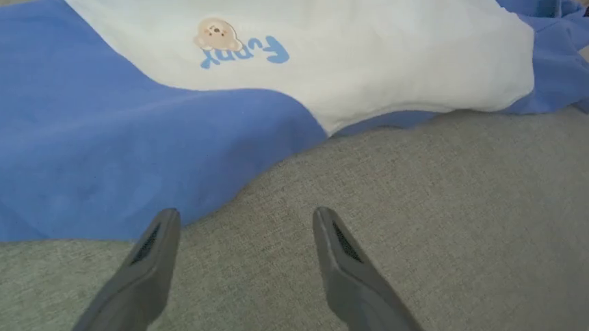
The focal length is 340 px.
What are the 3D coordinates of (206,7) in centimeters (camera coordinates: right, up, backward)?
(-5.5, 9.9, -20.9)

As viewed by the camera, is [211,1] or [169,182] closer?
[169,182]

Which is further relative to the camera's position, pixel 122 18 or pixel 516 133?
pixel 516 133

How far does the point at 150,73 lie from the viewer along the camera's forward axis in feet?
0.57

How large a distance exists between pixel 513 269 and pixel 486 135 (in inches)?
3.75

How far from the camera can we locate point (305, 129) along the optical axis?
170 mm

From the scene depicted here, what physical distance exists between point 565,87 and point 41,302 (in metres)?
0.37

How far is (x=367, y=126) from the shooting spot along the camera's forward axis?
206 millimetres

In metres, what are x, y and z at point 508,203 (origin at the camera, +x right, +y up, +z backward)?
(0.132, -0.024, -0.220)

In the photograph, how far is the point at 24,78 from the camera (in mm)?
149

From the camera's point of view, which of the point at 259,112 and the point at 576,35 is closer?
the point at 259,112

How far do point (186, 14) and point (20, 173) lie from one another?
13.4 centimetres

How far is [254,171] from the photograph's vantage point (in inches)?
6.34

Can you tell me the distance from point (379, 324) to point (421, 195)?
14.2 cm

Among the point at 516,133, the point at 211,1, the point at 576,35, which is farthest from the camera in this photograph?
the point at 576,35

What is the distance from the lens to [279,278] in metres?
0.15

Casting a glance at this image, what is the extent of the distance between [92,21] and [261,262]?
6.41 inches

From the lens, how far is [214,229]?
5.73 inches

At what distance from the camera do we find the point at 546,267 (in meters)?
0.20

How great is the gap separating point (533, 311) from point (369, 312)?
0.16 m

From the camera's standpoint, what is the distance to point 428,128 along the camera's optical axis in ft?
0.76

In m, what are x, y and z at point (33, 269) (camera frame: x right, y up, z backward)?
(-0.096, -0.038, -0.113)

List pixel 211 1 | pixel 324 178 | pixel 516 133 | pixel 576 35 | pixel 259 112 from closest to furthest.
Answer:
pixel 259 112
pixel 324 178
pixel 211 1
pixel 516 133
pixel 576 35
